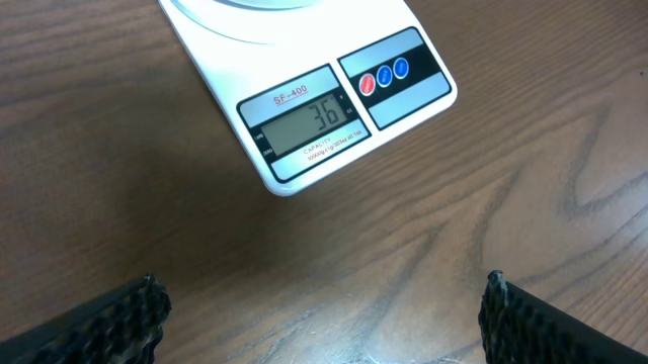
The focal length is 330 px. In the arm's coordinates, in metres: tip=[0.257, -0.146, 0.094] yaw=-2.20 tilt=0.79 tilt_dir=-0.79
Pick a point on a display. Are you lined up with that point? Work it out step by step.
Display: at (320, 115)
Going straight down, the gripper lands at: (295, 294)
Gap right in the image: about 0.010 m
Gap up in the image: about 0.106 m
Image right, in the arm's axes = (cos(yaw), sin(yaw)) = (cos(-2.20), sin(-2.20)) = (-0.589, -0.808)
Image up, in the arm's axes = (-sin(yaw), cos(yaw)) = (0.808, -0.589)
Move = gap right * image right + gap up * image up = 0.010 * (-0.589, -0.808) + 0.106 * (0.808, -0.589) = (0.080, -0.071) m
Goal = tip + move = (0.257, -0.146) + (0.080, -0.071) = (0.337, -0.217) m
Length of the move = sqrt(0.080^2 + (-0.071)^2) = 0.107 m
Lined up (within 0.02 m)? 0.107 >= 0.02, so no
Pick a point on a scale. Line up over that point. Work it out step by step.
Scale: at (325, 72)
Going straight down, the gripper lands at: (295, 294)
Gap right in the image: about 0.011 m
Gap up in the image: about 0.136 m
Image right, in the arm's axes = (cos(yaw), sin(yaw)) = (cos(-2.20), sin(-2.20)) = (-0.589, -0.808)
Image up, in the arm's axes = (-sin(yaw), cos(yaw)) = (0.808, -0.589)
Move = gap right * image right + gap up * image up = 0.011 * (-0.589, -0.808) + 0.136 * (0.808, -0.589) = (0.103, -0.089) m
Goal = tip + move = (0.257, -0.146) + (0.103, -0.089) = (0.360, -0.235) m
Length of the move = sqrt(0.103^2 + (-0.089)^2) = 0.136 m
Lined up to begin with (within 0.02 m)? 0.136 >= 0.02, so no
